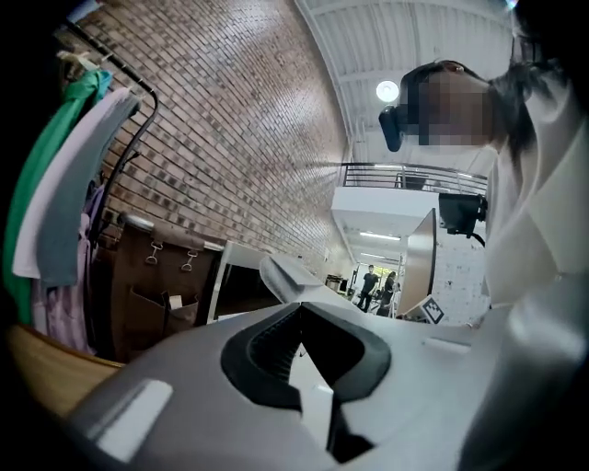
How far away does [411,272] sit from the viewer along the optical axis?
126.7 cm

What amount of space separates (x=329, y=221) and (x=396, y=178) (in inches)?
73.87

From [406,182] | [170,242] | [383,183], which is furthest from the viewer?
[383,183]

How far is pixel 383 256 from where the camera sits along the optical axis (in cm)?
481.6

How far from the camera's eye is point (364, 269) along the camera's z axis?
16.825 feet

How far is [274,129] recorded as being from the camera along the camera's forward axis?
1171mm

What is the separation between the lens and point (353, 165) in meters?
3.112

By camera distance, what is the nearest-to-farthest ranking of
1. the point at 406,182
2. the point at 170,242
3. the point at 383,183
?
the point at 170,242
the point at 406,182
the point at 383,183

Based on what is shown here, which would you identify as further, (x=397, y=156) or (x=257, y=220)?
(x=397, y=156)

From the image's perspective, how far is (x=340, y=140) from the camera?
3102 millimetres

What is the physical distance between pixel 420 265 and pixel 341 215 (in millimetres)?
2220

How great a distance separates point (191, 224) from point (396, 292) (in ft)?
11.826

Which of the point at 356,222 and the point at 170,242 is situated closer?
the point at 170,242

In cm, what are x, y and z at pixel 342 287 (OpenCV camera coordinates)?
(135.3, 151.7, 372.5)

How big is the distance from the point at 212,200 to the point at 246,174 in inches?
14.08

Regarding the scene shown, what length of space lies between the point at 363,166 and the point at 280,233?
9.798ft

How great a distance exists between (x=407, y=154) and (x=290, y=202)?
480.6 cm

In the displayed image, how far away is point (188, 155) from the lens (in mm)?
624

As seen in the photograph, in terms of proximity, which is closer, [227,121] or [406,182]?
[227,121]

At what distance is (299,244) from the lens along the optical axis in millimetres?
1953

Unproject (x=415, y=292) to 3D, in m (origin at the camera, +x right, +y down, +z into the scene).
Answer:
(1.146, 0.558, 1.024)

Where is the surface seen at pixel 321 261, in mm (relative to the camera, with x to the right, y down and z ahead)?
(568, 591, 2965)

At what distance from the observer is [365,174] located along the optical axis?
3.046 metres
